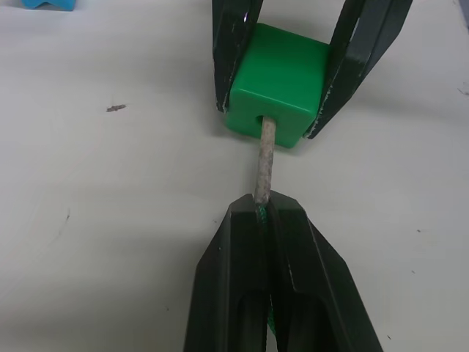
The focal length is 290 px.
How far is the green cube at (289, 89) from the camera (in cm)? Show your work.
True size ≈ 2.7 cm
Endpoints: (236, 73), (319, 99)
Apparent size = √((319 - 236)² + (99 - 73)²) = 87 px
Distance = focal length · true size / apparent size = 290 · 2.7 / 87 = 9.0 cm
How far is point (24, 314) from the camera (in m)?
0.083
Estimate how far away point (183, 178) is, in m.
0.105
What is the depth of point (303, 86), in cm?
9.0
